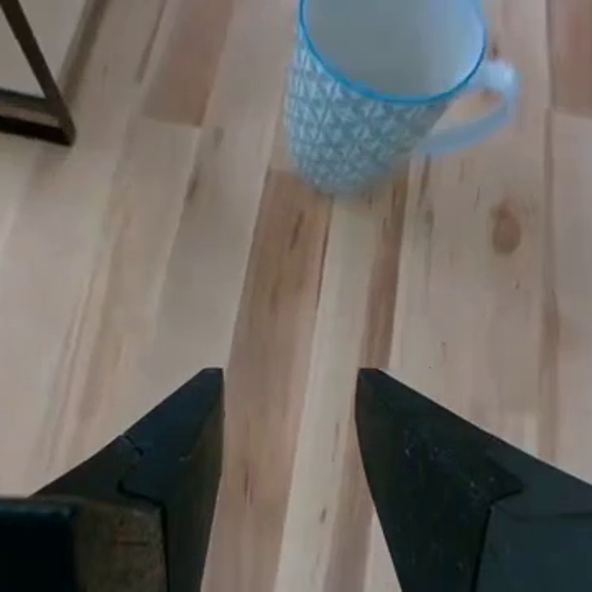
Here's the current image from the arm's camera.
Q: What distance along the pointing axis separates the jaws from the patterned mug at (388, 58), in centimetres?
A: About 19.5 centimetres
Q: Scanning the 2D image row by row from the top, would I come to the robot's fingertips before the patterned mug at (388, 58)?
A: No
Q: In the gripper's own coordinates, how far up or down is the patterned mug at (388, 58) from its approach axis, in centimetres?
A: 7.9 centimetres up
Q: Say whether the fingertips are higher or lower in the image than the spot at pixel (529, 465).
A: Higher
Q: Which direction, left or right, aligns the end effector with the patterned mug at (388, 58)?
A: Right
